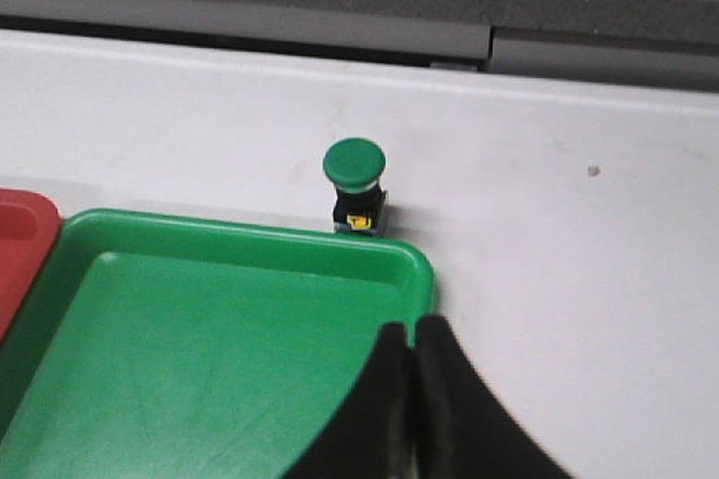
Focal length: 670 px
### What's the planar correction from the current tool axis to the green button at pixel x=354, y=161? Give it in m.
Move 0.037 m to the left and 0.058 m down.

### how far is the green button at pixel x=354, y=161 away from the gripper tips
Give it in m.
My estimate: 0.300 m.

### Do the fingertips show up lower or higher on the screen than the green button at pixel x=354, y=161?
In the shot, the fingertips appear lower than the green button at pixel x=354, y=161.

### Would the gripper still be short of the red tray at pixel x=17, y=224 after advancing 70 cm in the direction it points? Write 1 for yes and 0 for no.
0

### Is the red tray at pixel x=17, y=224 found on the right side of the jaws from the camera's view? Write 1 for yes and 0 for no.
0

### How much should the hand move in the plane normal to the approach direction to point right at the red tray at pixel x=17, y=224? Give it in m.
The alignment correction needed for the red tray at pixel x=17, y=224 in the gripper's own frame is 0.268 m to the left and 0.113 m down.

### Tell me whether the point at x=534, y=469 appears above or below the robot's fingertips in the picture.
In the picture, the point at x=534, y=469 is below the robot's fingertips.

